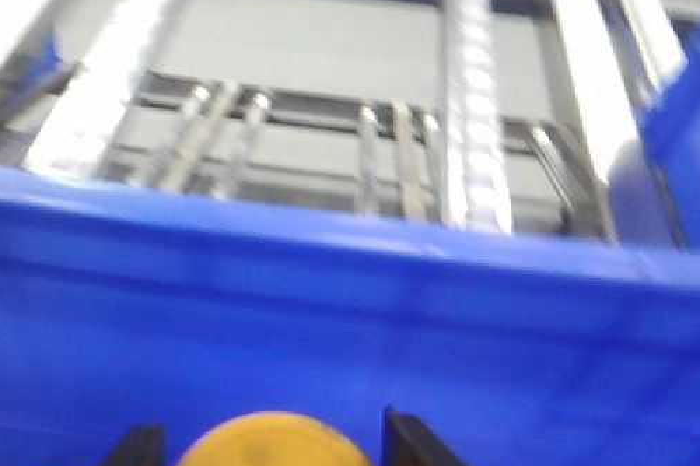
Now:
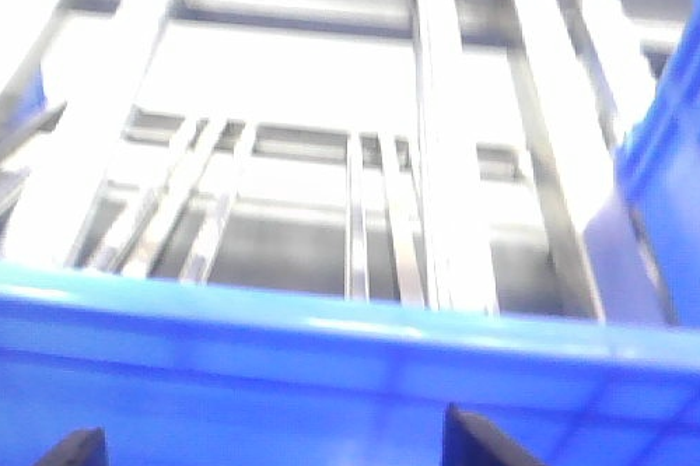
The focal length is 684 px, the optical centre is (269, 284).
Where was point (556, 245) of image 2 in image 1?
[573, 208]
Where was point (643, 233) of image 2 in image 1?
[667, 190]
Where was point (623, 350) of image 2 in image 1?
[651, 270]
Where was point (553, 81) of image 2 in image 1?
[580, 42]
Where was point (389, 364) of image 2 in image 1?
[408, 282]
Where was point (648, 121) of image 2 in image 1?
[678, 76]
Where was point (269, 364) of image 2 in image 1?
[285, 281]
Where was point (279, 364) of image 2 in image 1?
[295, 281]
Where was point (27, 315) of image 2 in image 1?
[42, 222]
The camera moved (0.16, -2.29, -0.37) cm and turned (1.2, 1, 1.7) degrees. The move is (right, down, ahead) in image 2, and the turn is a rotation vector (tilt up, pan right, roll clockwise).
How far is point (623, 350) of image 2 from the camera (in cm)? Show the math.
Match in image 1: (651, 270)
Lens distortion: small
With the camera's turn undone = (651, 270) rotated by (-1.2, -1, -1.7) degrees = (635, 273)
Parallax in y = 273 − 350 = -77 px
Pixels from centre = 273 − 284 = -11 px
Depth = (focal length × move down − pixels from centre × move ahead) ÷ parallax = (684 × (-2.29) − (-11) × (-0.37)) ÷ (-77) = (-1566.36 − 4.07) ÷ (-77) = -1570.43 ÷ (-77) = 20.4 cm
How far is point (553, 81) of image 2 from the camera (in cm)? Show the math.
Match in image 1: (580, 42)
Lens distortion: small
With the camera's turn undone = (580, 42) rotated by (-1.2, -1, -1.7) degrees = (557, 51)
Parallax in y = 51 − 81 = -30 px
Pixels from centre = 51 − 284 = -233 px
Depth = (focal length × move down − pixels from centre × move ahead) ÷ parallax = (684 × (-2.29) − (-233) × (-0.37)) ÷ (-30) = (-1566.36 − 86.21) ÷ (-30) = -1652.57 ÷ (-30) = 55.1 cm
